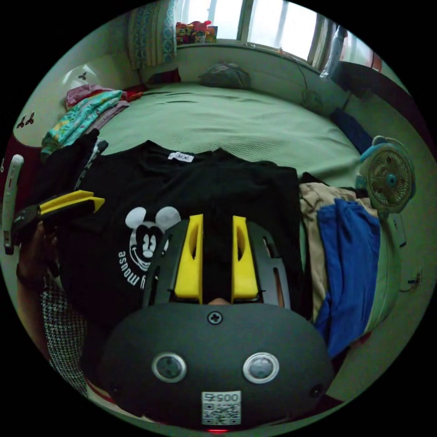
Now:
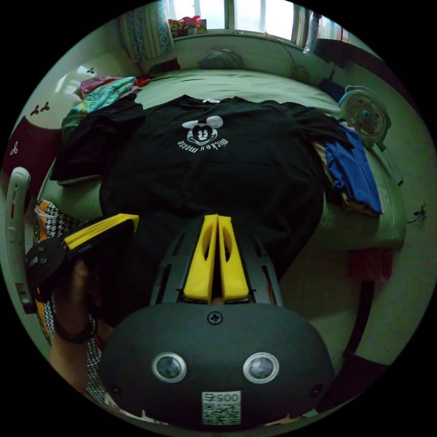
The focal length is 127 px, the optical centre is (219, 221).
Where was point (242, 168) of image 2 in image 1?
hidden
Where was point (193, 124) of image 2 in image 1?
[138, 219]
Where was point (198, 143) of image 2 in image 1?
[141, 265]
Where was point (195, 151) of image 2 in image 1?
[136, 284]
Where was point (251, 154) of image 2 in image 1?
hidden
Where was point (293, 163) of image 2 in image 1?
hidden
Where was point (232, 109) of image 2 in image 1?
[204, 186]
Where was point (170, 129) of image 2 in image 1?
[114, 218]
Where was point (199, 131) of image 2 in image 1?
[145, 237]
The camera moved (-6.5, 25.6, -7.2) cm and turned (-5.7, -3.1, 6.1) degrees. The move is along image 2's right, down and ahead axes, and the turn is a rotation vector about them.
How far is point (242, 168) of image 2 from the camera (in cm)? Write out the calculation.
Same point in image 1: hidden, so can't triangulate
Depth by eye ≈ 23.7 cm
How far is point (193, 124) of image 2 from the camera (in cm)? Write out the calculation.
Same point in image 1: (138, 219)
Lens distortion: too large to triangulate
Depth by eye ≈ 28.4 cm
